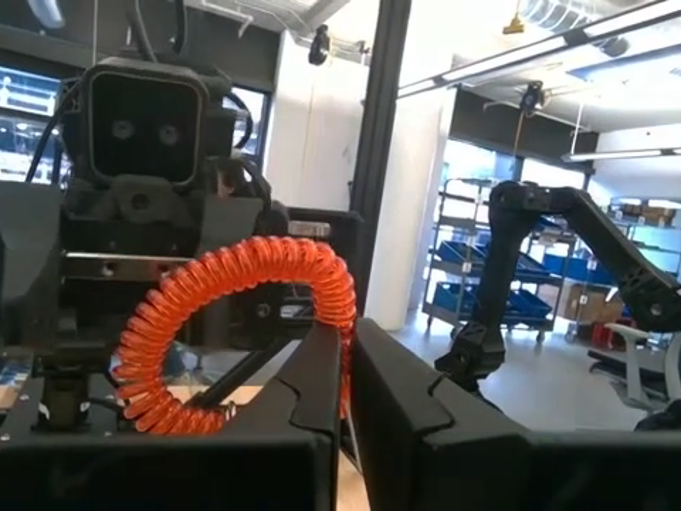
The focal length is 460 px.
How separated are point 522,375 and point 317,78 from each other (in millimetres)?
3198

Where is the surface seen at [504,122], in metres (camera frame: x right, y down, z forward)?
(1.769, -1.442, 5.144)

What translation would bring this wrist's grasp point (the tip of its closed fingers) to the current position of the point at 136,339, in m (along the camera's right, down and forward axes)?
(-0.042, -0.003, -0.022)

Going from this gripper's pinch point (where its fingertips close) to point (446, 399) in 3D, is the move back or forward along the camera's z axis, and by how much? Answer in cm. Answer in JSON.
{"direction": "back", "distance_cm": 4.2}

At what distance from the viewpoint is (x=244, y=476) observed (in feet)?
0.113

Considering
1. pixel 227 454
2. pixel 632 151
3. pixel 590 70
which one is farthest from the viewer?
pixel 632 151

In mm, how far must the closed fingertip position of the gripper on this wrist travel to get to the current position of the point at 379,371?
32

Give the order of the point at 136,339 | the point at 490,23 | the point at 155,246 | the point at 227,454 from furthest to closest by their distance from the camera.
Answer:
the point at 490,23
the point at 155,246
the point at 136,339
the point at 227,454

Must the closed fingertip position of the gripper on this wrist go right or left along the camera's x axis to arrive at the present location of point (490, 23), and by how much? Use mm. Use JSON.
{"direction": "right", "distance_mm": 1082}

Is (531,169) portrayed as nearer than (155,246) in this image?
No

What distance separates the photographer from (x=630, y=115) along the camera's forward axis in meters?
4.897

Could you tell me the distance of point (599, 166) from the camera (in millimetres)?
5424

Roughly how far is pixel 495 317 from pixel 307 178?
146.84 inches

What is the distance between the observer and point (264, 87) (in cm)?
429.3

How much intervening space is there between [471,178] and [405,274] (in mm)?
1379

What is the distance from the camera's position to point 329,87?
170.71 inches

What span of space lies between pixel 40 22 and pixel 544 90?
4.505 m

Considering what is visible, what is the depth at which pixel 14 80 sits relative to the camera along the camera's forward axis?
339.3cm

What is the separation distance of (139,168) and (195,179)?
2.3 centimetres

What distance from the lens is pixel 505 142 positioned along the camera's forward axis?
16.955ft

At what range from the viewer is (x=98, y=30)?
3.572m

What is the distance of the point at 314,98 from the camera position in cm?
430.4

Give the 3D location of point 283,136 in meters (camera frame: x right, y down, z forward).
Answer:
(-0.540, -1.098, 4.245)

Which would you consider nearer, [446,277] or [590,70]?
[590,70]

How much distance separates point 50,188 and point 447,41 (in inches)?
159.76

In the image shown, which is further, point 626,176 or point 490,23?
point 626,176

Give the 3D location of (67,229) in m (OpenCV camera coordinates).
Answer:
(-0.104, -0.010, 0.167)
